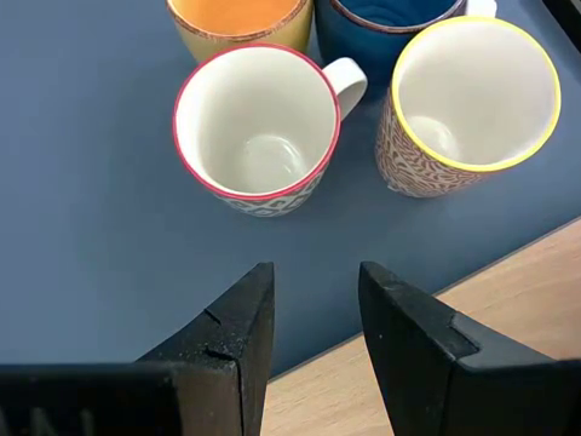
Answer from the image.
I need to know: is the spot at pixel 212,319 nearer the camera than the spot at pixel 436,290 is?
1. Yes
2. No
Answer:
1
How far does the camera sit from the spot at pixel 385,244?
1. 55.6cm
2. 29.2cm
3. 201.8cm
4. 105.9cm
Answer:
2
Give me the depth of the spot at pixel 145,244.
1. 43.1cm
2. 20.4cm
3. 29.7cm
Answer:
3
